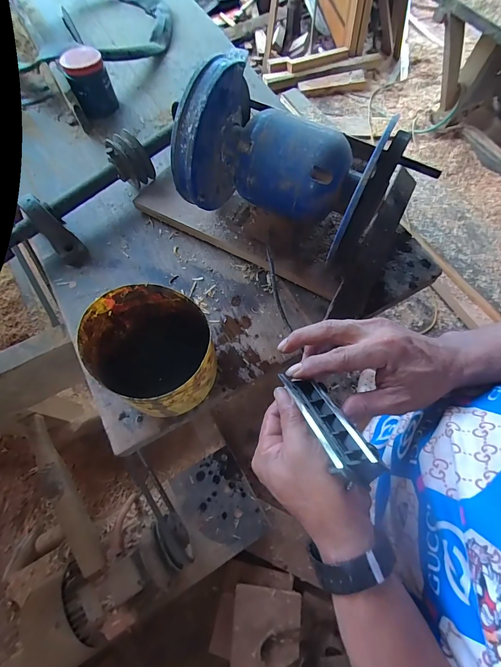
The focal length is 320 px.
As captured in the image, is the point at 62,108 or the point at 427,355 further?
the point at 62,108

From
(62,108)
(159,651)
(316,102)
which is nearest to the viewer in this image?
(62,108)

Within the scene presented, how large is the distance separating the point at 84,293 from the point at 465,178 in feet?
6.731

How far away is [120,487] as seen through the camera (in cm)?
117.0

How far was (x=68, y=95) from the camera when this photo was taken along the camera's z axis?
720mm

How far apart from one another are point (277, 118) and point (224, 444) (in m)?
1.067

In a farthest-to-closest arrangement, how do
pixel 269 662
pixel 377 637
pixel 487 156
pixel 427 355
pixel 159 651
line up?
pixel 487 156, pixel 159 651, pixel 269 662, pixel 427 355, pixel 377 637

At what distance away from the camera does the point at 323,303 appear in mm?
605

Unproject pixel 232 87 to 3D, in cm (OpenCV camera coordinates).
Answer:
(-2.7, -37.1, 48.6)

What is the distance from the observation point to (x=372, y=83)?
2116mm

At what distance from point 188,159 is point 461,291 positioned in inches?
56.77

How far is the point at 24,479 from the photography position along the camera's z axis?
3.985 ft

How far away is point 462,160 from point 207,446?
6.621 feet

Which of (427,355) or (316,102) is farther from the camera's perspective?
(316,102)

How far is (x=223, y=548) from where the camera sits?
3.441 ft

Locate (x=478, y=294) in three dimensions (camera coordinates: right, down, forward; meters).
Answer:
(1.009, -0.174, 1.425)

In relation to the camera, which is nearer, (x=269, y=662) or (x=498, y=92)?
(x=269, y=662)

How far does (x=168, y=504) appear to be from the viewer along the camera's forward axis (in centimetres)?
102.9

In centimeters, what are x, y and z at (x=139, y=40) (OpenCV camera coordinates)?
(-31.3, -82.4, 90.6)

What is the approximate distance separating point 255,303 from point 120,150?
1.293ft

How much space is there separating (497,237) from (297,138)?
1.684 meters

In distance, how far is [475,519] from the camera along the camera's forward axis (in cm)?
21.8

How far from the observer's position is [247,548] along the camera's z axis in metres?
1.083
